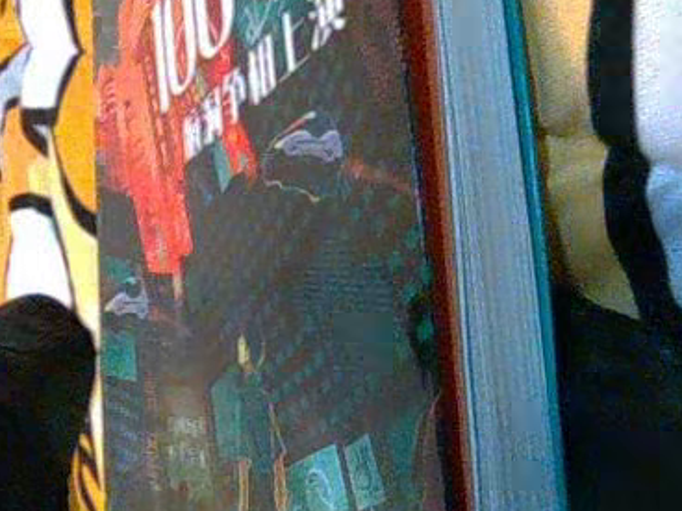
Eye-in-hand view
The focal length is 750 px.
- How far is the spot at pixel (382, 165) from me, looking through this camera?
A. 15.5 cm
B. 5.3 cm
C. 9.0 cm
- C. 9.0 cm
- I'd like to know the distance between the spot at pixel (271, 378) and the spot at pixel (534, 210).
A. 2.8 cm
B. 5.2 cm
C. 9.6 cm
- B. 5.2 cm
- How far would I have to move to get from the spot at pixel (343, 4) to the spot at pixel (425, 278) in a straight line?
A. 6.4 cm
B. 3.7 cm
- B. 3.7 cm
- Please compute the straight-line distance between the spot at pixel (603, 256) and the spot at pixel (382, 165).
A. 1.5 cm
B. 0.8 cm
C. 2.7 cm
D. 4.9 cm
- C. 2.7 cm
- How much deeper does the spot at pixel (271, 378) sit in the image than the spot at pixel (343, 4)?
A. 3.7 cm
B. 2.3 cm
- B. 2.3 cm
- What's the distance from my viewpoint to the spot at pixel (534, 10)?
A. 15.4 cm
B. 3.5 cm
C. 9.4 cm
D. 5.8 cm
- C. 9.4 cm
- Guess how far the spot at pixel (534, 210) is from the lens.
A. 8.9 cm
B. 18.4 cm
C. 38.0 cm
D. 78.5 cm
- A. 8.9 cm
